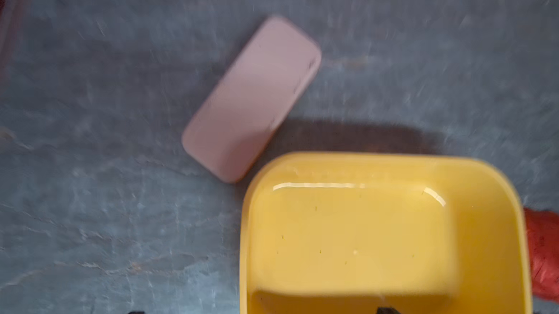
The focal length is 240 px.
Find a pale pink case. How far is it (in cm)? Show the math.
Pixel: (234, 124)
Edges: (204, 165), (302, 32)
Size in the image = √((302 - 204)² + (165 - 32)²) = 165 px
Physical size ≈ 15.8 cm
Distance from the camera = focal length · physical size / size in the image = 240 · 15.8 / 165 = 23.0 cm
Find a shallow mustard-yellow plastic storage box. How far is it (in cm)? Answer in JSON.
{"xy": [368, 232], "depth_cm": 25.3}
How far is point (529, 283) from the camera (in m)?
0.200
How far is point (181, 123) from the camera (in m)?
0.250
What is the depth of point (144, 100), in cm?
24.9
